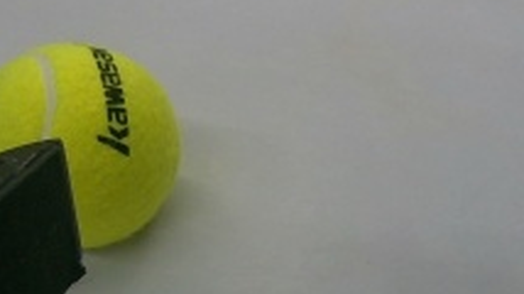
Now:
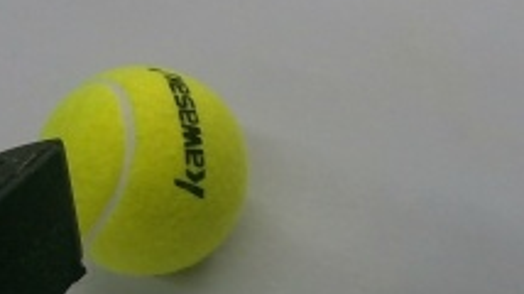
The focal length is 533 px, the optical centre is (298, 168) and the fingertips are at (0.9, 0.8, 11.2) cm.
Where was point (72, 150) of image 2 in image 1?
out of view
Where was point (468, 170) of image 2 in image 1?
[406, 143]
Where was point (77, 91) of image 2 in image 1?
[2, 66]
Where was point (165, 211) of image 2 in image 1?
[89, 167]
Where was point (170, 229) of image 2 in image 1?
[95, 185]
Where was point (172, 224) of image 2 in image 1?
[97, 180]
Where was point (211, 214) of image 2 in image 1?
[138, 172]
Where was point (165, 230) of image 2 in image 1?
[91, 187]
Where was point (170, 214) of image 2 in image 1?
[94, 169]
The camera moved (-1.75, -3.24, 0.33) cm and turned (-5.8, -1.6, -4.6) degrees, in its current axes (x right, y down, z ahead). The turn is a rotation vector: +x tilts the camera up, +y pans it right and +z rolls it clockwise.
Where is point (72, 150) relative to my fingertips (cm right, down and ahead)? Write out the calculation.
Same point in image 1: out of view, so can't triangulate
Estimated depth ~ 14.7 cm
Right of the camera = (x - centre x) * depth / focal length = (72 - 298) * 14.7 / 533 = -6.2 cm
Down from the camera = (y - centre y) * depth / focal length = (150 - 168) * 14.7 / 533 = -0.5 cm
Offset = (right, down, depth) - fingertips = (-6.2, -0.5, 14.7) - (0.9, 0.8, 11.2) = (-7.1, -1.3, 3.5) cm
Between the fingers? no
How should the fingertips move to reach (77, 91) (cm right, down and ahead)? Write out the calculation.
Same point in image 1: (2, 66)
Lens distortion: small
With the camera's turn undone = (2, 66) rotated by (5.8, 1.6, 4.6) degrees = (25, -13)
Shift in y = -13 - 91 = -104 px
Pixels from centre = -13 - 168 = -181 px
Depth = (focal length * move down - pixels from centre * move ahead) / shift = (533 * (-3.24) - (-181) * 0.33) / (-104) = (-1726.92 - (-59.73)) / (-104) = -1667.19 / (-104) = 16.0 cm
Right of the camera = (x - centre x) * depth / focal length = (77 - 298) * 16.0 / 533 = -6.6 cm
Down from the camera = (y - centre y) * depth / focal length = (91 - 168) * 16.0 / 533 = -2.3 cm
Offset = (right, down, depth) - fingertips = (-6.6, -2.3, 16.0) - (0.9, 0.8, 11.2) = (-7.5, -3.1, 4.8) cm
Between the fingers? no
